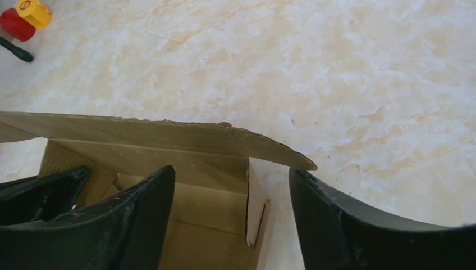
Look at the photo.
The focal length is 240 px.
The distance separating the box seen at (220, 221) from the fingertips is 12 cm.
